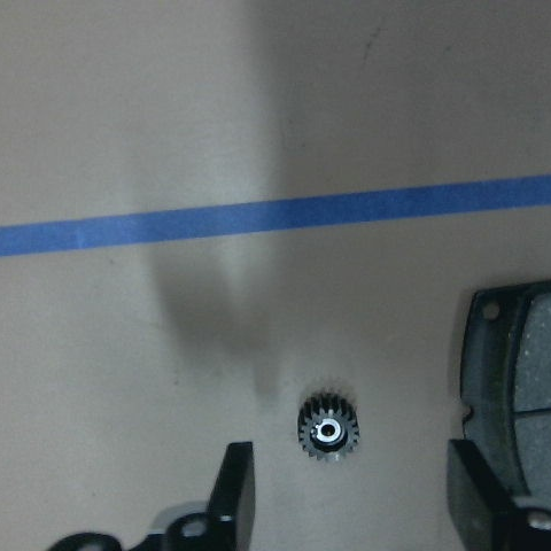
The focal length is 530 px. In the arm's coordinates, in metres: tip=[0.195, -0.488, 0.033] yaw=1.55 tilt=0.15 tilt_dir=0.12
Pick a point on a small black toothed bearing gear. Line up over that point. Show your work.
Small black toothed bearing gear: at (326, 419)
Where the gripper would land: (340, 411)
Offset right in the picture ≈ -0.005 m
Offset up in the picture ≈ -0.003 m
Picture right, in the arm's axes = (cos(yaw), sin(yaw)) = (cos(1.55), sin(1.55)) = (0.021, 1.000)
Picture up, in the arm's axes = (-sin(yaw), cos(yaw)) = (-1.000, 0.021)
Move = offset right · picture right + offset up · picture up = -0.005 · (0.021, 1.000) + (-0.003) · (-1.000, 0.021) = (0.003, -0.005) m
New position = tip + move = (0.195, -0.488) + (0.003, -0.005) = (0.198, -0.493) m
Distance to move = √(0.003² + (-0.005)²) = 0.006 m
Lined up before the move (within 0.02 m)? 0.006 < 0.02, so yes
